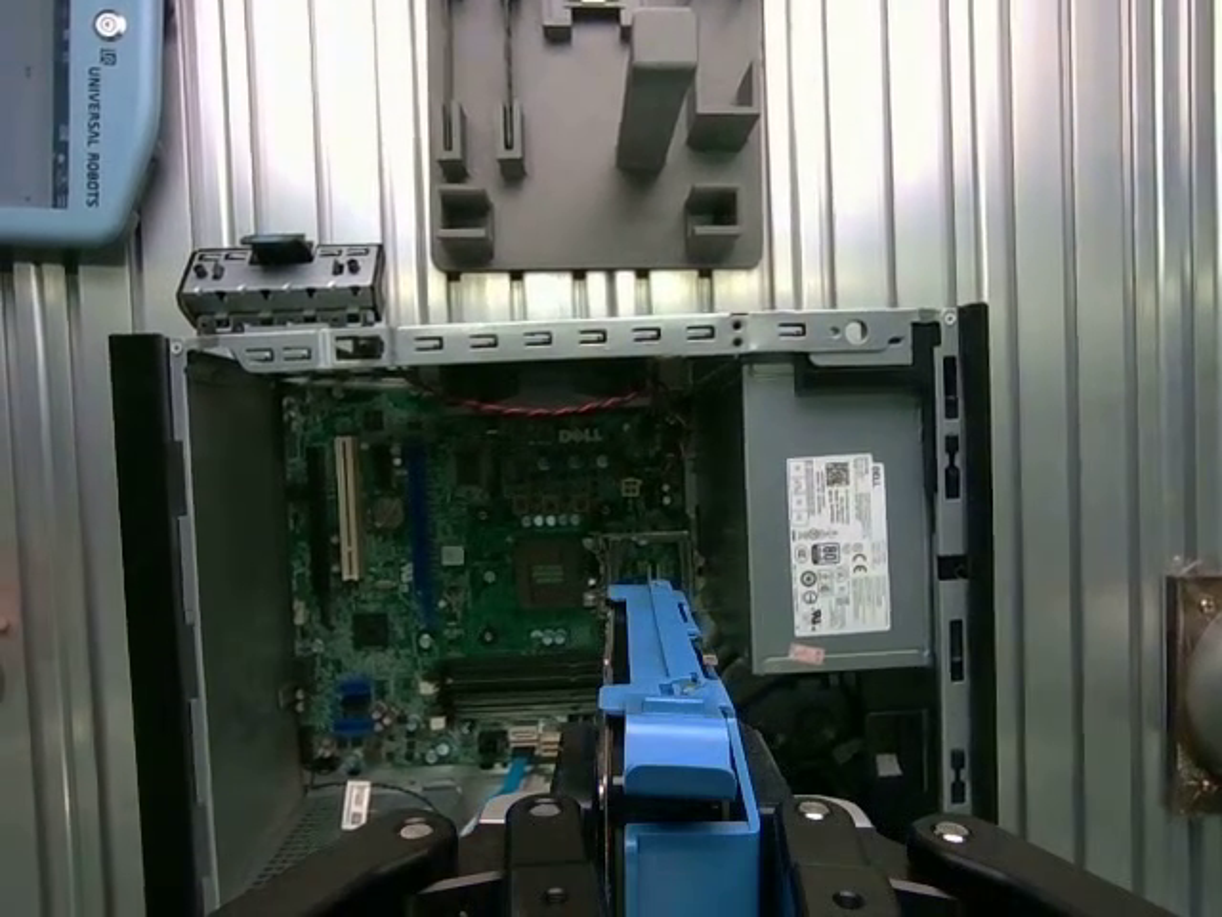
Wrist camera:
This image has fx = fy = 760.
[request] What length does the white sticker at (x=837, y=491) have?
[reply] 7.6 centimeters
[request] Grasp planning: width of the white sticker at (x=837, y=491)?
[reply] 4.1 centimeters
[request] From the camera, how far is the white sticker at (x=837, y=491)?
[reply] 32.5 centimeters
